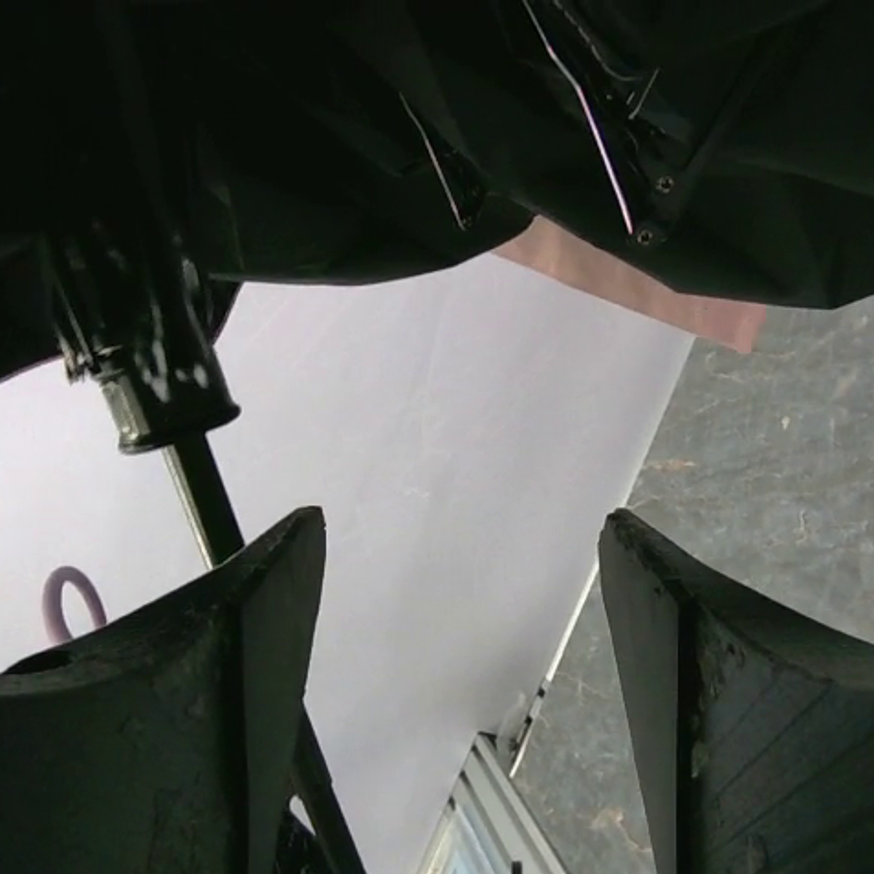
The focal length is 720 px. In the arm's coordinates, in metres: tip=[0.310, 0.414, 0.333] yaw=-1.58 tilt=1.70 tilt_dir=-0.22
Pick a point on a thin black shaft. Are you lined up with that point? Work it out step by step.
Thin black shaft: at (182, 466)
Where the gripper would land if it went straight down: right of the picture
Error right in the picture ≈ -0.043 m
Error up in the picture ≈ 0.032 m
Picture right, in the arm's axes = (cos(yaw), sin(yaw)) = (cos(-1.58), sin(-1.58)) = (-0.009, -1.000)
Picture up, in the arm's axes = (-sin(yaw), cos(yaw)) = (1.000, -0.009)
Move = error right × picture right + error up × picture up = -0.043 × (-0.009, -1.000) + 0.032 × (1.000, -0.009) = (0.032, 0.043) m
Target = tip + move = (0.310, 0.414) + (0.032, 0.043) = (0.342, 0.457) m
Distance to move = √(0.032² + 0.043²) = 0.054 m
Lined up (within 0.02 m)? 0.054 ≥ 0.02, so no
